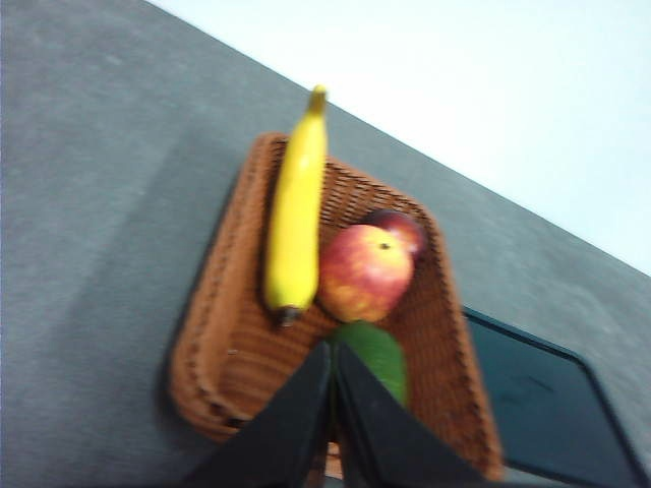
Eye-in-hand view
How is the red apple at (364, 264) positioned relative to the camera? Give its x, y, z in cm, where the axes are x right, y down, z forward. (2.2, 1.4, 32.5)
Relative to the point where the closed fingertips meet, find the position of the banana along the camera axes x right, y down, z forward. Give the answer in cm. (-3.0, -3.3, 21.1)
